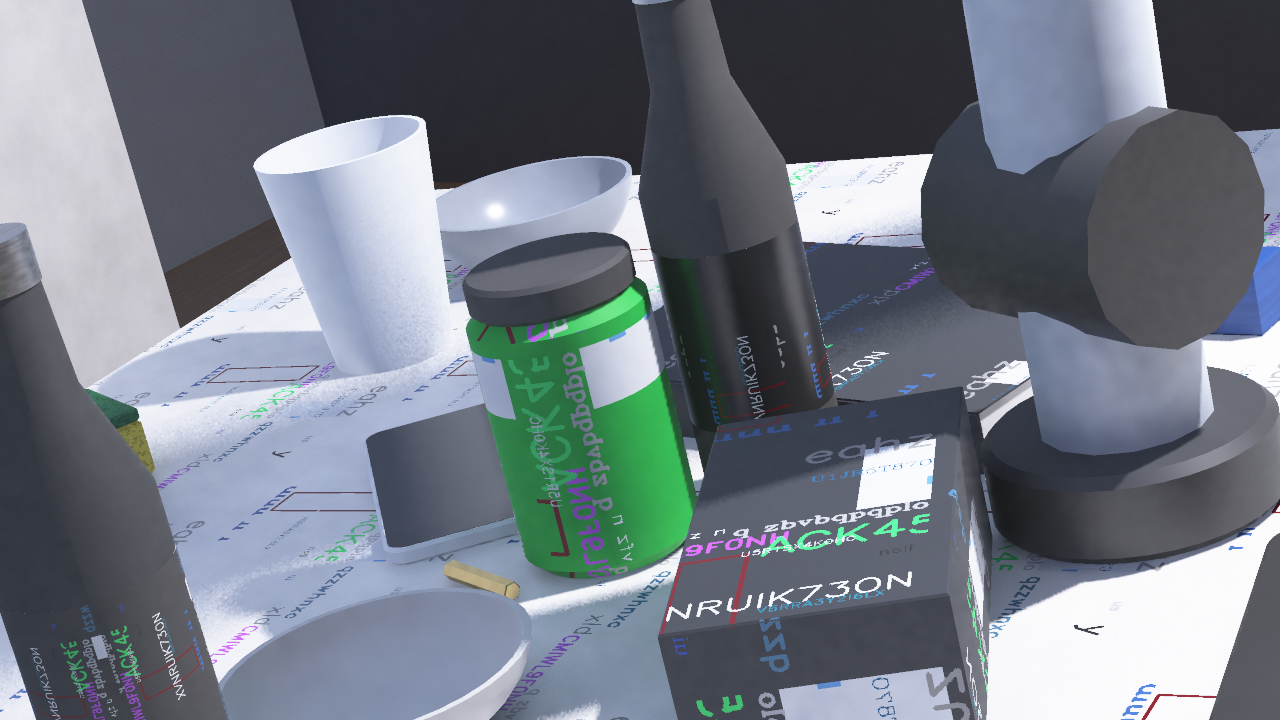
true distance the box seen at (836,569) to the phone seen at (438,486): 0.346 m.
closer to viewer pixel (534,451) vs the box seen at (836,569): The box seen at (836,569).
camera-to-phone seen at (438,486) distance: 1.183 m.
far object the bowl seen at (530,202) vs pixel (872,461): The bowl seen at (530,202).
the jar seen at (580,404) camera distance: 1.040 m.
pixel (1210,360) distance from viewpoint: 1.140 m.
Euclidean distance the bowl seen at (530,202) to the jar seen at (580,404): 0.513 m.
